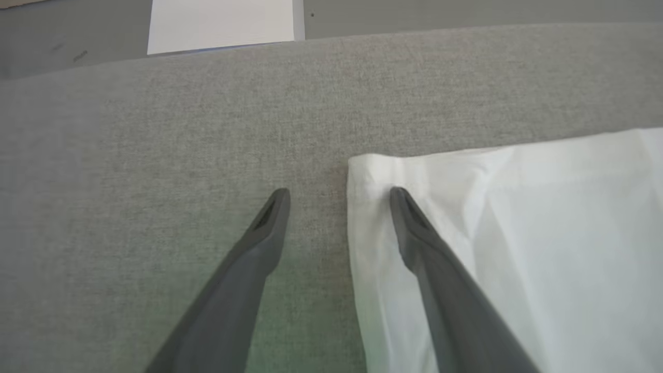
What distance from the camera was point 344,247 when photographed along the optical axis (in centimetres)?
10.5

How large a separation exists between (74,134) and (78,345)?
94 mm

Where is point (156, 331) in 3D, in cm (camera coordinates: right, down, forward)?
(-6.5, 5.8, 9.4)

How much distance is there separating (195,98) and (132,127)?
0.108 ft

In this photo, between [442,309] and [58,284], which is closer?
[442,309]

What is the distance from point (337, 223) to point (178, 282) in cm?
6.7

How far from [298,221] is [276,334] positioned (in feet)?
0.139

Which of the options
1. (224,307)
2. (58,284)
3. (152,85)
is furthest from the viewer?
(152,85)

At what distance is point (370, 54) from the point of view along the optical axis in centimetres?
12.9

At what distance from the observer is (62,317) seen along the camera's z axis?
0.095m

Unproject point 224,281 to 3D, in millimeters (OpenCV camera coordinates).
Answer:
(-27, 26, 65)

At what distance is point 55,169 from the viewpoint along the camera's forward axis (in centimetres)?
11.3

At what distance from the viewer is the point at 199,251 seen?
0.104m

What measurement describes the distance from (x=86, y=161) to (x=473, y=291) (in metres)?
0.162

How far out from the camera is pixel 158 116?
0.401 feet

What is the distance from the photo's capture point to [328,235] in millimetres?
107

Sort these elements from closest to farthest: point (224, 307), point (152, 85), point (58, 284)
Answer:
point (224, 307), point (58, 284), point (152, 85)

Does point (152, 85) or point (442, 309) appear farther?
point (152, 85)

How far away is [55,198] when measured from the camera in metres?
0.108

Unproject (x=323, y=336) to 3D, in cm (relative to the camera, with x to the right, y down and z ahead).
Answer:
(-0.2, 5.8, 9.3)

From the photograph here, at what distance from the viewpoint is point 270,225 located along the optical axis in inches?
3.42

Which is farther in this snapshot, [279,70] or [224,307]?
[279,70]

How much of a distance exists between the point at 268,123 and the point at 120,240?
8.0cm
